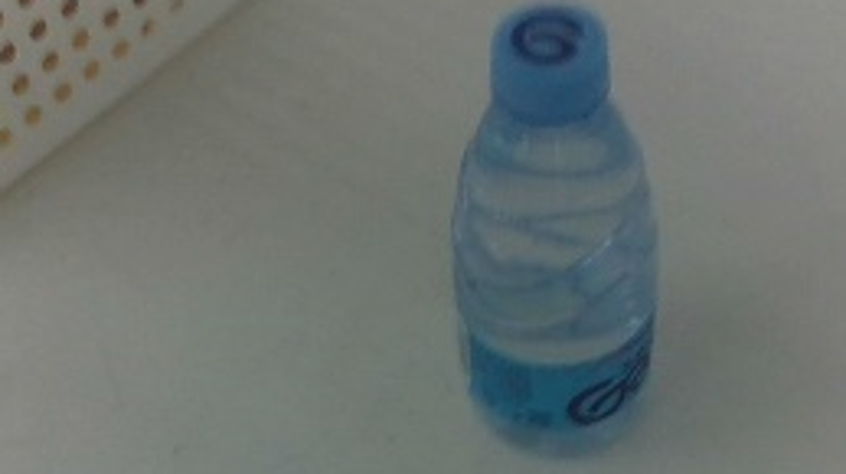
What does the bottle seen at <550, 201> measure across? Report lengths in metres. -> ~0.062 metres.
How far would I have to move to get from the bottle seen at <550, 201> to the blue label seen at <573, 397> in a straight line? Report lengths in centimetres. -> ~8.9 centimetres.
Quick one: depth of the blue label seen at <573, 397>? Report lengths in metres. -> ~0.491 metres.
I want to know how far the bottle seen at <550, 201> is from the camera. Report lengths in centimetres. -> ~42.2 centimetres.
